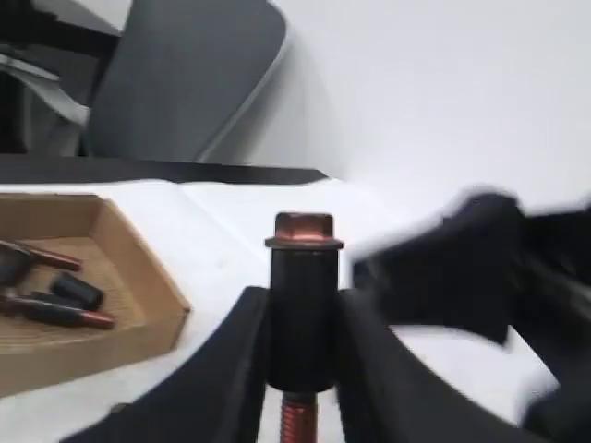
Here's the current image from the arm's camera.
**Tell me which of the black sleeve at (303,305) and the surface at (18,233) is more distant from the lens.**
surface at (18,233)

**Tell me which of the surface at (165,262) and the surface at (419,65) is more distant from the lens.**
surface at (419,65)

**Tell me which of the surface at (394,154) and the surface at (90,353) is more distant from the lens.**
surface at (394,154)

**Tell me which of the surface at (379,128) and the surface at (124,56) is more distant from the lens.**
surface at (124,56)

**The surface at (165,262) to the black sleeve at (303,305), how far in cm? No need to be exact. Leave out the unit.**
35

